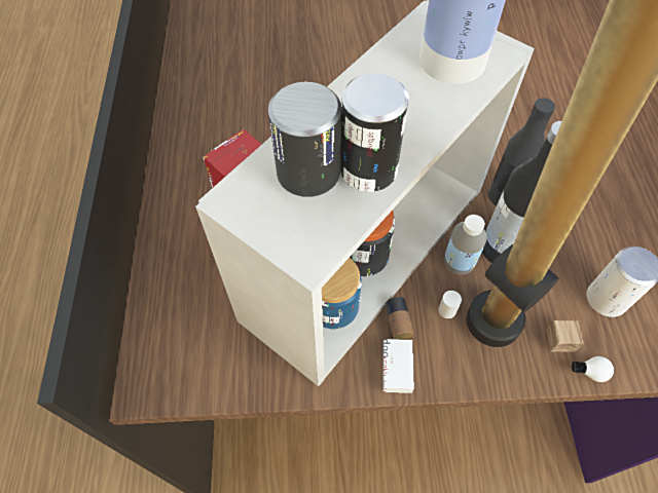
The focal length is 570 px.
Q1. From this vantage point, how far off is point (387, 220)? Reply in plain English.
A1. Approximately 85.1 cm.

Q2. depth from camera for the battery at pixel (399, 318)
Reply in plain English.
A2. 88.7 cm.

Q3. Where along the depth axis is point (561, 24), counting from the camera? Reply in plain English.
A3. Close to 128.8 cm.

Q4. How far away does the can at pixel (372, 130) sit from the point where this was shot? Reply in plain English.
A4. The camera is 55.6 cm from the can at pixel (372, 130).

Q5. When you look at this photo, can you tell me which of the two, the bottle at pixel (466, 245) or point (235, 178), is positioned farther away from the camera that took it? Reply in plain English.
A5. Probably the bottle at pixel (466, 245).

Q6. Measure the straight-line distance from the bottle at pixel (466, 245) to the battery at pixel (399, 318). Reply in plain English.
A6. 15.5 cm or so.

